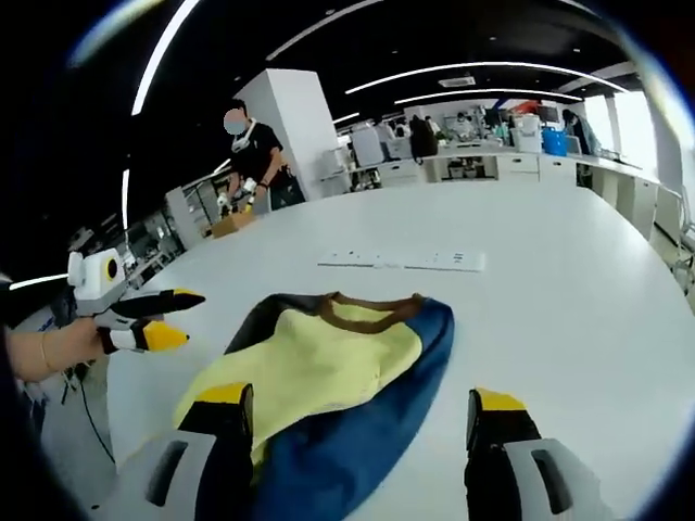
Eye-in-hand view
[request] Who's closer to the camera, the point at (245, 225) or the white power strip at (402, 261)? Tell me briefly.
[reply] The white power strip at (402, 261) sits closer.
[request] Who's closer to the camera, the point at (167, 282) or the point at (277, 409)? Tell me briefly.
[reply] The point at (277, 409) sits closer.
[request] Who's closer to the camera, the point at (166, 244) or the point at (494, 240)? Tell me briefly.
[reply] The point at (494, 240) sits closer.
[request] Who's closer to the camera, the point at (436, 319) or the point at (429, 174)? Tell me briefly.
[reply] The point at (436, 319) sits closer.
